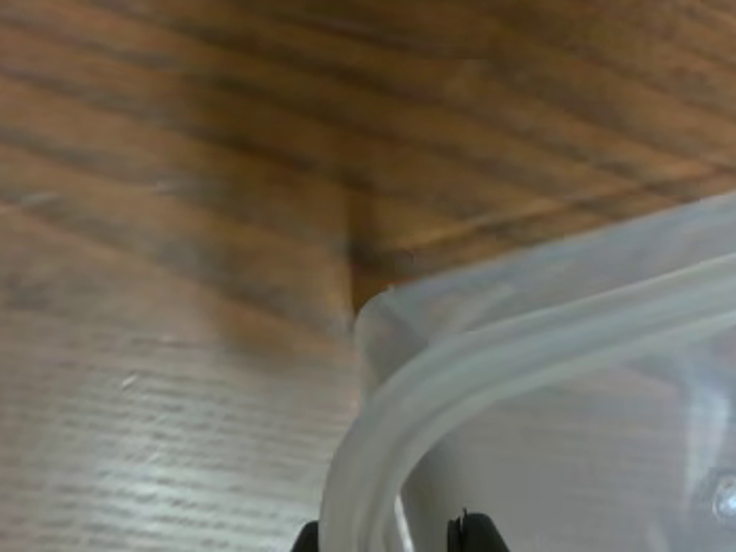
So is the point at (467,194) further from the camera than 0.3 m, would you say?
No
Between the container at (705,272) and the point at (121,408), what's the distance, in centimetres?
14.7 cm
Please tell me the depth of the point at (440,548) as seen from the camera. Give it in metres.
0.176 m
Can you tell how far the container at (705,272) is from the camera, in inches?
6.9 in
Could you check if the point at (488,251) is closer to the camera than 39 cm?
Yes
